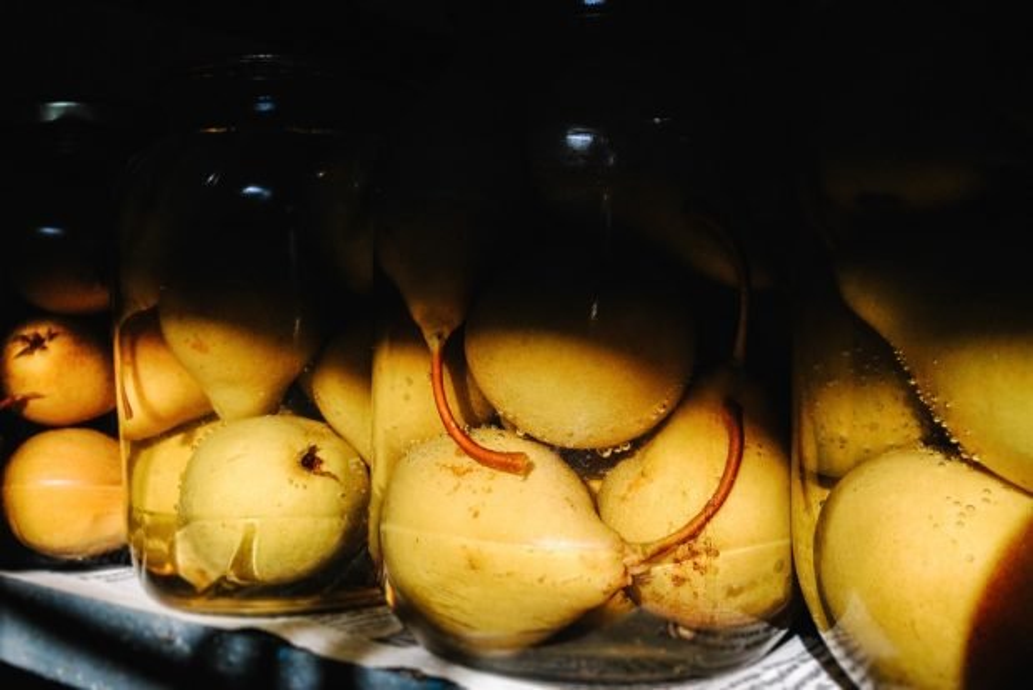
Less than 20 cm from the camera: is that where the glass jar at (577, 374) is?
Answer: no
